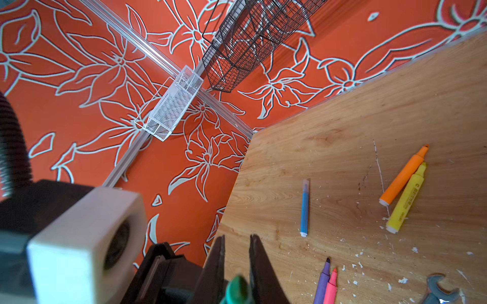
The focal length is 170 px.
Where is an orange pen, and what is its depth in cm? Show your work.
Position in the image: (396, 186)
Edges: (382, 204), (428, 145)
Span in the image = √((428 - 382)² + (204 - 145)²) = 75 px
Real span ≈ 12.3 cm
Distance from the camera = focal length · real span / span in the image = 170 · 12.3 / 75 = 27.9 cm
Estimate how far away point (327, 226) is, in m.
0.363
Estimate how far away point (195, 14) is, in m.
0.543
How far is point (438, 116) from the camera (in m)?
0.310
